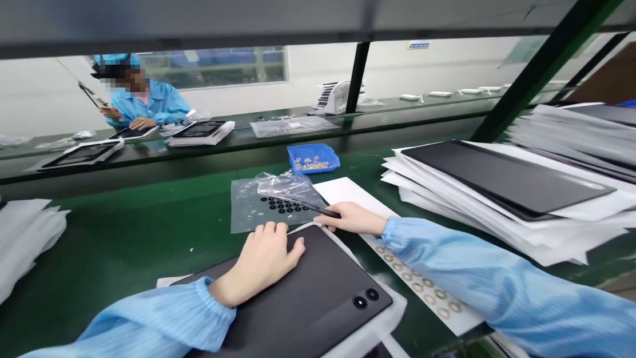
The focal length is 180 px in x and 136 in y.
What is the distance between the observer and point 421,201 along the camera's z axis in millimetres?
388

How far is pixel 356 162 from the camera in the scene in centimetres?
55.1

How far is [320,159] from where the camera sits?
0.572 metres

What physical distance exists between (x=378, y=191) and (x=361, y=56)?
3.077 feet

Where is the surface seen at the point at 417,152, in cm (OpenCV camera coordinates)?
(21.2, -7.7, 43.4)

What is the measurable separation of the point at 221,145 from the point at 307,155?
0.423m

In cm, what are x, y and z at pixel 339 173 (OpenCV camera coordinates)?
(5.4, -1.8, 49.1)

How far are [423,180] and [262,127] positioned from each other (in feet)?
2.497

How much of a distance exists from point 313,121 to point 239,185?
714 mm

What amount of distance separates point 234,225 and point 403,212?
1.079ft

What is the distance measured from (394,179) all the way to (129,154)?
3.750 ft

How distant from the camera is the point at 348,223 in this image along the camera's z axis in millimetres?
285

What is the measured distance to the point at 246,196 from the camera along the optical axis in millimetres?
391

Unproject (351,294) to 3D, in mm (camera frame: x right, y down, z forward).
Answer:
(38, 183, 226)

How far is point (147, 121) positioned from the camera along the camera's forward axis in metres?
0.887

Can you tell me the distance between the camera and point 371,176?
48.3 cm

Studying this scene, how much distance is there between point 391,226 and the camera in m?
0.263

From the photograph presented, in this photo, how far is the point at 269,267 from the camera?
0.696 feet
